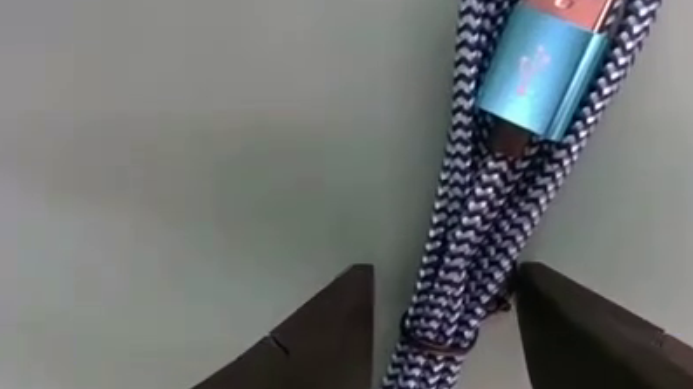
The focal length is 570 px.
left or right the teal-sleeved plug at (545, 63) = Right
